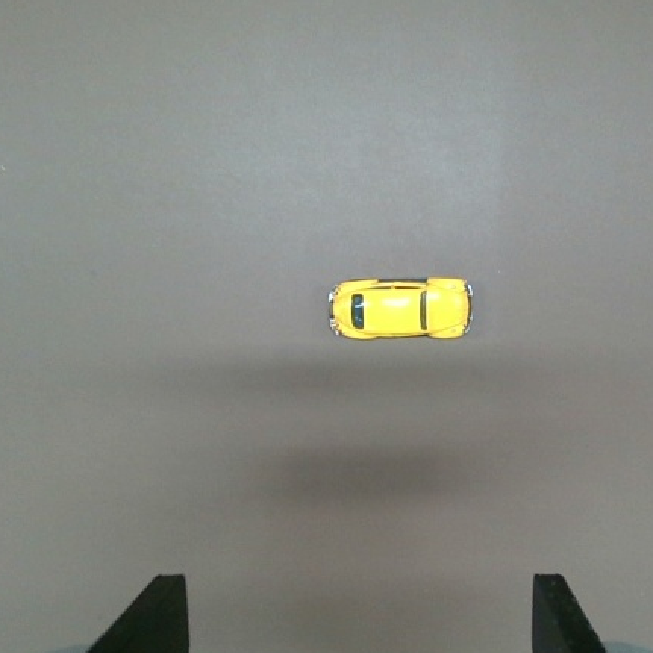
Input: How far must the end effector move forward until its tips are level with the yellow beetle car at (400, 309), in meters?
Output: 0.278 meters.
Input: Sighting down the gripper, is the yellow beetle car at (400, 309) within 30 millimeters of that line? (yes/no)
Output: No.
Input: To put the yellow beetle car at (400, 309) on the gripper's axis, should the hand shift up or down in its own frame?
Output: Up.
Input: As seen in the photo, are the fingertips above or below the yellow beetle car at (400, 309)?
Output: Below.
